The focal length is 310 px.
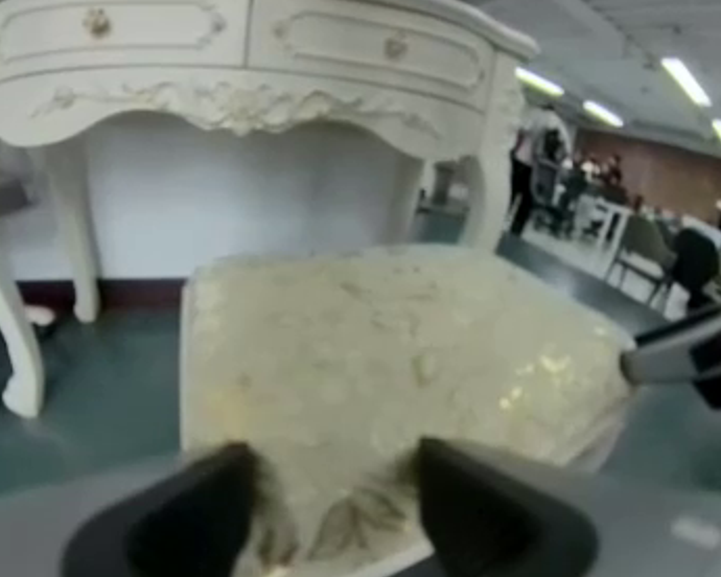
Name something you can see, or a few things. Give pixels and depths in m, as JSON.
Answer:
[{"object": "dressing table", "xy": [226, 49], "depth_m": 0.332}]

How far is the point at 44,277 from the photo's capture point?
66.8cm

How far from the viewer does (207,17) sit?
302 millimetres

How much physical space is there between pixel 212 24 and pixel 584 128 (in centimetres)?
733.0

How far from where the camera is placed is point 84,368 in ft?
1.84

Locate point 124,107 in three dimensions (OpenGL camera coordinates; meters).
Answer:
(-0.298, 0.236, -0.307)

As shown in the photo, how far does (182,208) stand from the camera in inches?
29.72

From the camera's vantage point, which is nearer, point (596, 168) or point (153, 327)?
point (153, 327)

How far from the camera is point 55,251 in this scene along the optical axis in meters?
0.65

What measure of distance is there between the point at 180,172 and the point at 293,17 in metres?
0.54

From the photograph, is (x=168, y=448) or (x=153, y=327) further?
(x=153, y=327)

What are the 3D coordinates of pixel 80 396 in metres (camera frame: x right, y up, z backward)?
(-0.585, -0.230, -0.496)

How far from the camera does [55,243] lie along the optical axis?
0.64 meters

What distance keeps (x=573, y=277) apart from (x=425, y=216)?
4.777 feet

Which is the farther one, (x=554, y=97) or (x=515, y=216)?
(x=554, y=97)

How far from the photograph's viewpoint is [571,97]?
4.62 meters

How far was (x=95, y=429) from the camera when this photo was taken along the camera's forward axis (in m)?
0.45

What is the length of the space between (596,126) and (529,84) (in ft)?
6.58
